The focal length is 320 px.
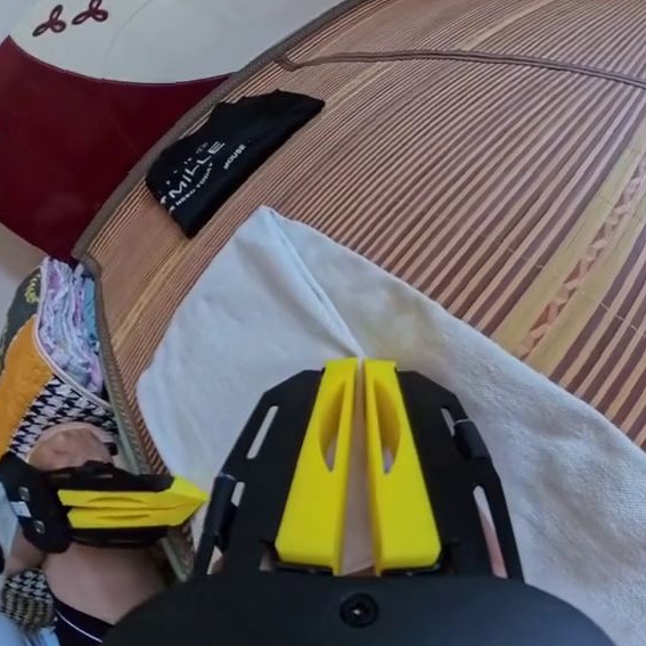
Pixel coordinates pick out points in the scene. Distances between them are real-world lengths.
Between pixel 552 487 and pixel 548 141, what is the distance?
352 mm

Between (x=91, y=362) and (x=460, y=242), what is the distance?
0.788 meters

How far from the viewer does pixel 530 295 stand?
8.76 inches

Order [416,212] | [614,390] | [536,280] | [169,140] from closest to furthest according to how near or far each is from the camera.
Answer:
[614,390] → [536,280] → [416,212] → [169,140]

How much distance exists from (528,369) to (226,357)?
0.274m

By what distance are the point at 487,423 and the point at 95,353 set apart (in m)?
0.833

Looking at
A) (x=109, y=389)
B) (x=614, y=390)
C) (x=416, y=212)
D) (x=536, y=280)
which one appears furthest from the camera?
(x=109, y=389)

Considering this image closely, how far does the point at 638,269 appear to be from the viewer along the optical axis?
0.176 m

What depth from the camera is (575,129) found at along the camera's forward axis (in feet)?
0.854

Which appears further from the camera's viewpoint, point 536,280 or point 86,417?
point 86,417

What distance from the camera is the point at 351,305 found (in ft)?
0.909

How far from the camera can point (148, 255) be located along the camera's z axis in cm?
70.4

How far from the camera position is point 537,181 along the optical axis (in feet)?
0.855

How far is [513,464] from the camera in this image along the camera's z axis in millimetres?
163

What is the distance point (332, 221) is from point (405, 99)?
0.947 feet

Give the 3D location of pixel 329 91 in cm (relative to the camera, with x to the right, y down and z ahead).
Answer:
(0.1, -53.1, 63.7)

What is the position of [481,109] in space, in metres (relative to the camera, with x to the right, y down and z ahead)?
(0.206, -0.302, 0.356)

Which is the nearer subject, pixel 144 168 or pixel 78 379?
pixel 78 379

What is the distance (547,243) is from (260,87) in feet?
3.331

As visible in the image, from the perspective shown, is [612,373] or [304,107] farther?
[304,107]

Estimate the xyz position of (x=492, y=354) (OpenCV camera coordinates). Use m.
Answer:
(0.105, 0.018, 0.179)

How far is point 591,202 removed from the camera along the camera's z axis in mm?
220

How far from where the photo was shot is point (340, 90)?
61.5 cm
